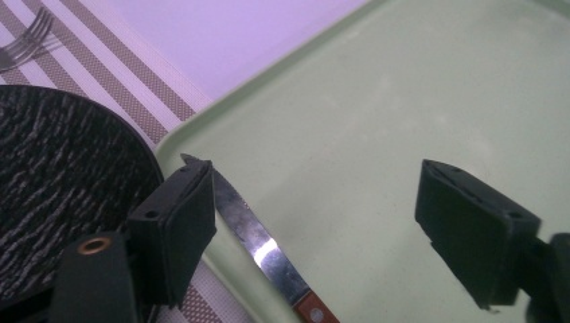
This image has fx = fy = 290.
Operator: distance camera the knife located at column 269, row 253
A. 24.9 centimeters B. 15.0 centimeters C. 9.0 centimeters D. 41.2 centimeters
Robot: B
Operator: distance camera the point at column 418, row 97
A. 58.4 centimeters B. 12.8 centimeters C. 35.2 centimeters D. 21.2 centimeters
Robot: D
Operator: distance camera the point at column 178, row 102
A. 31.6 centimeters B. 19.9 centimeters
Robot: B
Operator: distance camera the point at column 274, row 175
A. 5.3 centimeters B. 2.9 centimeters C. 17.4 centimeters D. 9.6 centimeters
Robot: C
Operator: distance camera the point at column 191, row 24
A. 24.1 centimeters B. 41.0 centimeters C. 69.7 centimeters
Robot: A
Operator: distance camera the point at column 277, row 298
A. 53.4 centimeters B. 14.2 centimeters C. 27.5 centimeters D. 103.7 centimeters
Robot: B
